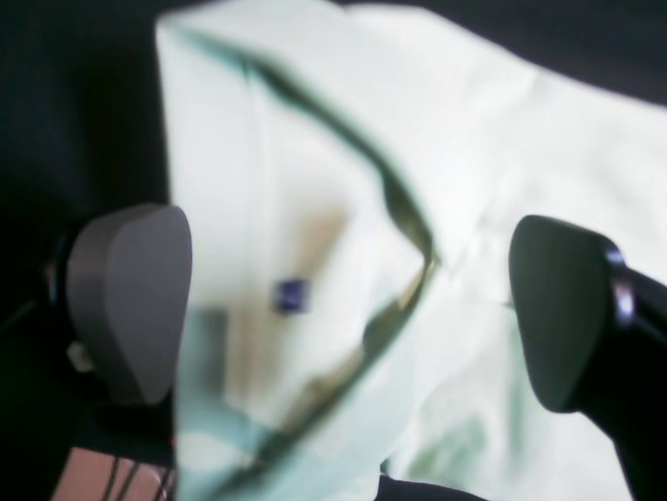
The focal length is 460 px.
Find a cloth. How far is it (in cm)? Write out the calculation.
Pixel: (372, 139)
Edges: (441, 483), (466, 31)
Span in pixels = √((466 - 441)² + (483 - 31)²) = 453 px
True span ≈ 21.7 cm
Depth = focal length · true span / span in pixels = 460 · 21.7 / 453 = 22.0 cm
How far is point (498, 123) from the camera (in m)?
0.22
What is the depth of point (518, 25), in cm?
21.8
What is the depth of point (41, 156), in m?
0.20
